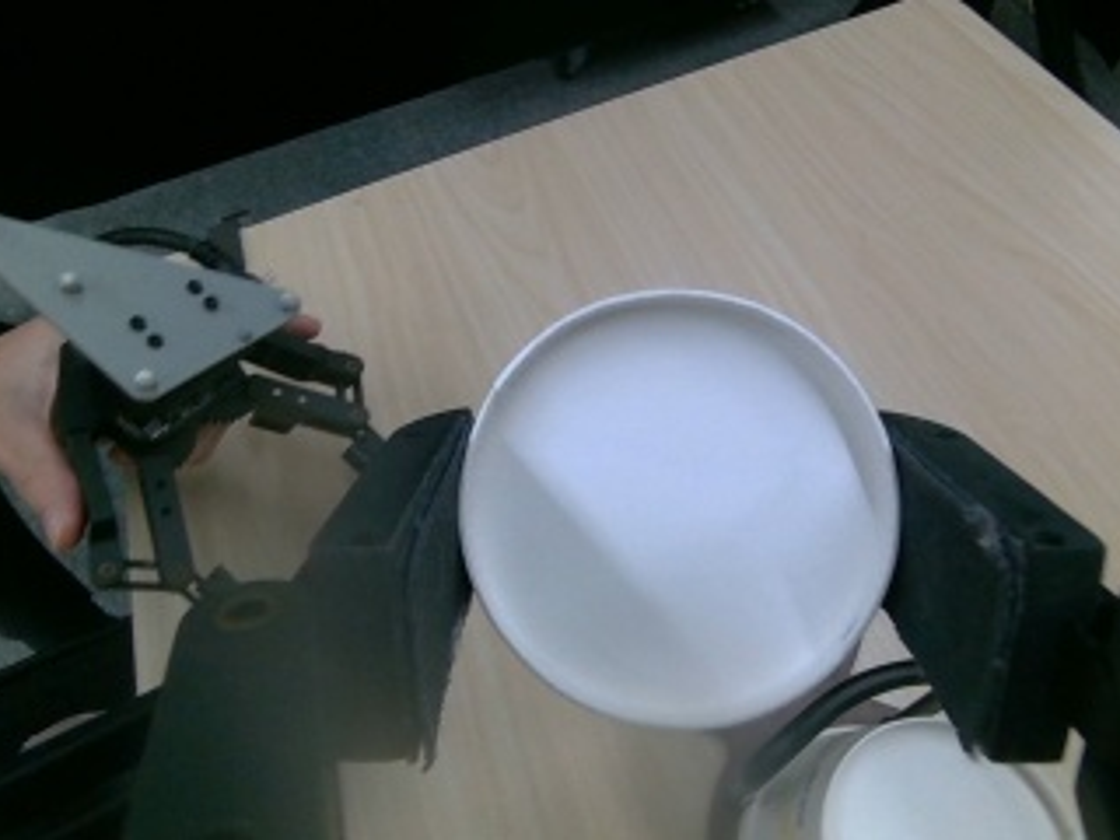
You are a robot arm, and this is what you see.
the white lid @ (x=680, y=498) aperture needed (mm) = 50
